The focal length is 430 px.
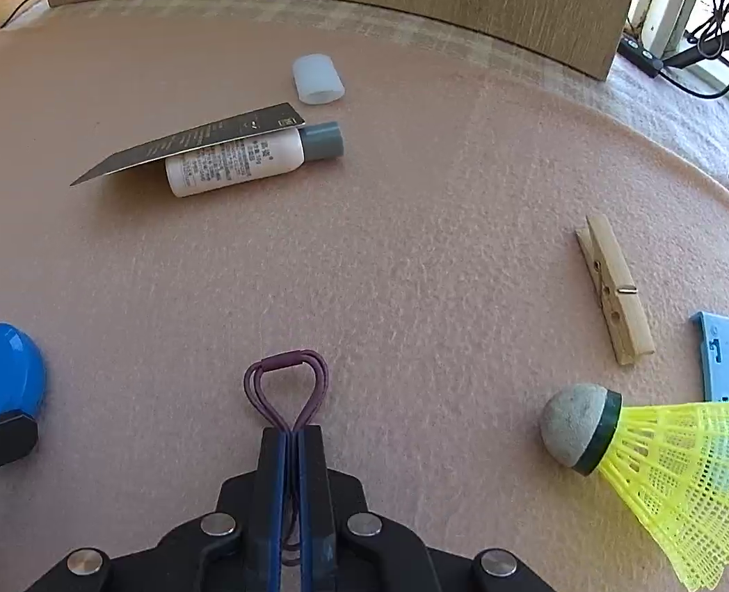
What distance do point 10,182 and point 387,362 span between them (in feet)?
0.732

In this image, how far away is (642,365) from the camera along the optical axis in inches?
5.45

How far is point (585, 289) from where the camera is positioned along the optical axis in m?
0.152

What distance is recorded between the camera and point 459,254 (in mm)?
155

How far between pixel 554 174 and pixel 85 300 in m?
0.207

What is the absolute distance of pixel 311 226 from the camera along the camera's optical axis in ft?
0.521

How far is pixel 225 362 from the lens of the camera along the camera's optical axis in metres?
0.133

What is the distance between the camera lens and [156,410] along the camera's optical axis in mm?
124

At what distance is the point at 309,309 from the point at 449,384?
52 mm

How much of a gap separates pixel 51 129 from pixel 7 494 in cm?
20.7

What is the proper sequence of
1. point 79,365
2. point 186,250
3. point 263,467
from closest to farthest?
point 263,467 → point 79,365 → point 186,250

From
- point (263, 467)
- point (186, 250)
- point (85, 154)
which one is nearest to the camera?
point (263, 467)

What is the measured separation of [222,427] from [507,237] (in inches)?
4.87

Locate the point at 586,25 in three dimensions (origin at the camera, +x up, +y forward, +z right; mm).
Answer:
(169, 203, 146)

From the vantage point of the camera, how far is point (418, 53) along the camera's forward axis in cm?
21.9

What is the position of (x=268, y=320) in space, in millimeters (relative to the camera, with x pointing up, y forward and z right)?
(-8, 141, -32)

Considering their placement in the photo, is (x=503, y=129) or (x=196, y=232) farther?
(x=503, y=129)

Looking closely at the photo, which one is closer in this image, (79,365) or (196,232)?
(79,365)

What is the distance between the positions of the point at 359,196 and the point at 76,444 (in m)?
0.140

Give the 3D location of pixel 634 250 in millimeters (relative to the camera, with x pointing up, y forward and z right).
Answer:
(22, 162, 120)

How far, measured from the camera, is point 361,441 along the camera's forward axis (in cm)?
12.4

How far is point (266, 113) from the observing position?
179mm
